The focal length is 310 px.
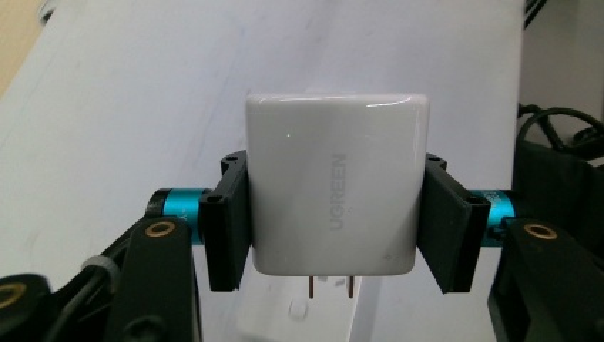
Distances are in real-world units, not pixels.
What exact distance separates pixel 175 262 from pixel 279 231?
0.111 ft

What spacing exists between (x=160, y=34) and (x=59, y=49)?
0.106 m

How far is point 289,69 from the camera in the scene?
1.101ft

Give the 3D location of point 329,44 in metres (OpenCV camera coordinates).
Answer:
(0.031, -0.142, 0.348)

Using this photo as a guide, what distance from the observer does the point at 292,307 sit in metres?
0.233

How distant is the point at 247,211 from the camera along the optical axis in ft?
0.294

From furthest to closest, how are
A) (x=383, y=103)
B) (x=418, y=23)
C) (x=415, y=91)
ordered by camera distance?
(x=418, y=23) → (x=415, y=91) → (x=383, y=103)

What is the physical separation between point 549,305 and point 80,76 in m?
0.402

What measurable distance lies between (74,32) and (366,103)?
15.55 inches

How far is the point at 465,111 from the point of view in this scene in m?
0.331

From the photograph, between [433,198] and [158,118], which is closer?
[433,198]

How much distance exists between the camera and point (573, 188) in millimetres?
371

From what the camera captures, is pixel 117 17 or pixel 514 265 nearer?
pixel 514 265

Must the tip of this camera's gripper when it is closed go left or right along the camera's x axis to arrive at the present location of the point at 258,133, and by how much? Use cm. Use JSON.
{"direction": "left", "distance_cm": 2.1}

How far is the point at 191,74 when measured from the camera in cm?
32.8

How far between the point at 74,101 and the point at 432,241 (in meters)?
0.361

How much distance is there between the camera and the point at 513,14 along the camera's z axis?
376 mm

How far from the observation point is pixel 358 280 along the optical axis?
0.879 ft

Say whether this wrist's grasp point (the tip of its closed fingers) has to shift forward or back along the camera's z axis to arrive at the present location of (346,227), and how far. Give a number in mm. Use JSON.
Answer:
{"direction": "back", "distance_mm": 25}

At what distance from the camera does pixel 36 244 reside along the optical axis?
266 mm

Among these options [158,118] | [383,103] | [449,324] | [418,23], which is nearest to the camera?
[383,103]

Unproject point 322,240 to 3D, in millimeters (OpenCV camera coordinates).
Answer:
(6, 20, 90)

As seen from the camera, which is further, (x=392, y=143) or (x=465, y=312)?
(x=465, y=312)

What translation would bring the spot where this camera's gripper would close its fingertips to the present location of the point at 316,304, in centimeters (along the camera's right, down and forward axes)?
(0.2, 9.4, 12.1)

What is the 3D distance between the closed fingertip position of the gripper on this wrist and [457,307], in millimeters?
228

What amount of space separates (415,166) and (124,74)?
0.339 m

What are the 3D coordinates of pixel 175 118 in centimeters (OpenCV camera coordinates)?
(-12.7, -5.3, 31.1)
